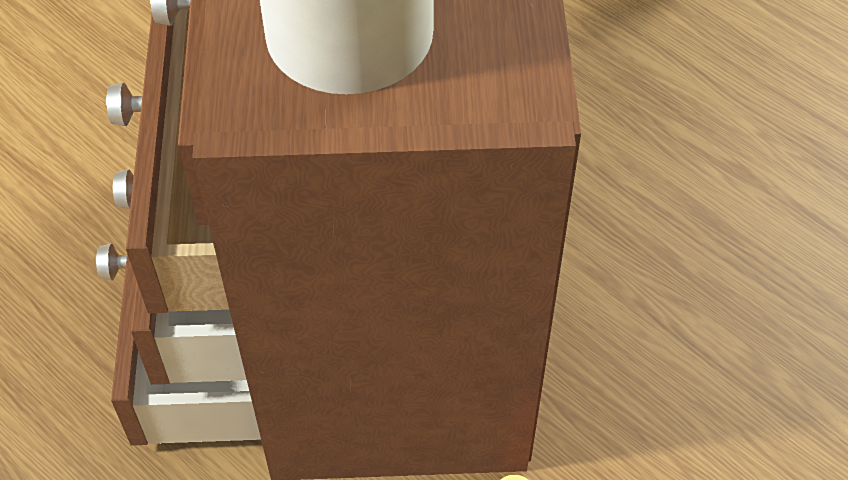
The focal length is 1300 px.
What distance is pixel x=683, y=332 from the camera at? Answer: about 39.1 inches
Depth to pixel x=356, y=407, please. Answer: about 33.0 inches
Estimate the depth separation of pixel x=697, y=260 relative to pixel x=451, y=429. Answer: about 6.4 inches
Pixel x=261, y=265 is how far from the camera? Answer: about 27.4 inches
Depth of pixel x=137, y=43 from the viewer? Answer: about 45.8 inches
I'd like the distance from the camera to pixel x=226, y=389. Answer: about 37.3 inches
